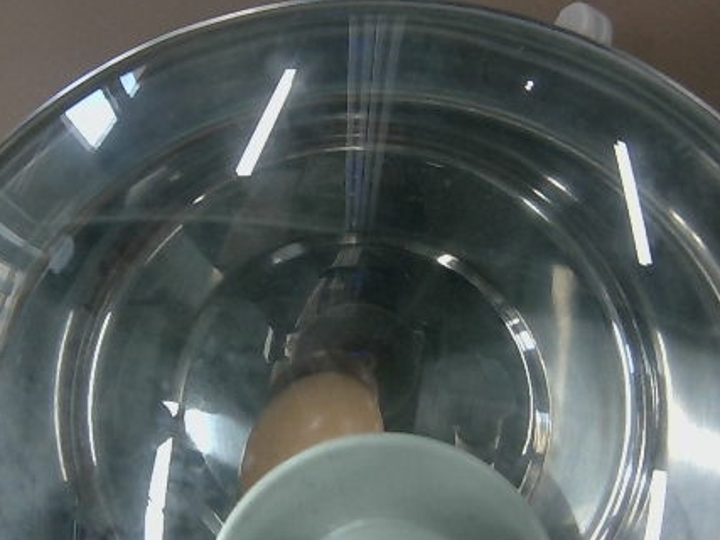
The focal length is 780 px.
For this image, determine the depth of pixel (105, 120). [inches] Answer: 7.3
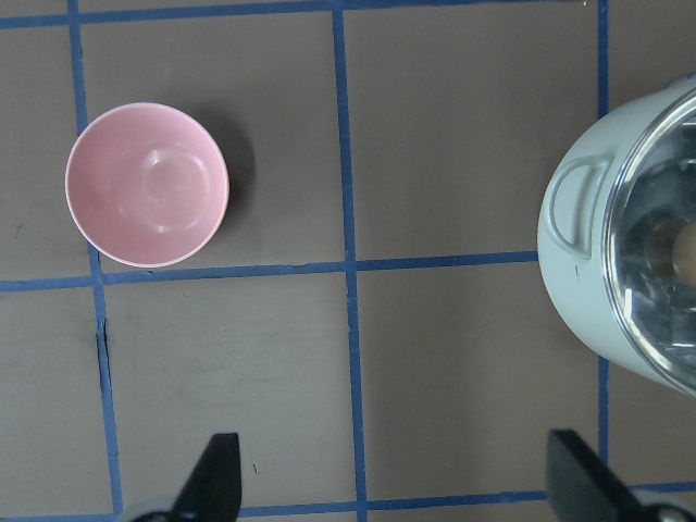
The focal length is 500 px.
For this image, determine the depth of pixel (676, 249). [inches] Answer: 16.6
